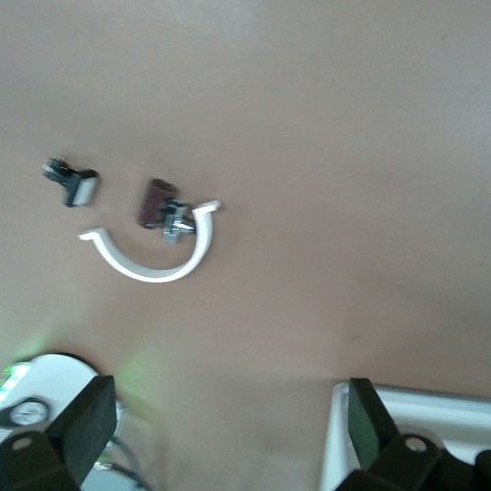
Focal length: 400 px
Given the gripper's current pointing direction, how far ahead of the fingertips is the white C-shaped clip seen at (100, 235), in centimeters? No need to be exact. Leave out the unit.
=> 38
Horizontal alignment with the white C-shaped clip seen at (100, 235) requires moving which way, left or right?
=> left
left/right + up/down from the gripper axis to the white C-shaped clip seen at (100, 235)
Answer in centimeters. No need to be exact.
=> 20 left, 5 up
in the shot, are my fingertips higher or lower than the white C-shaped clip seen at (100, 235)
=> lower
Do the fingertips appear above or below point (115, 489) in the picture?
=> above
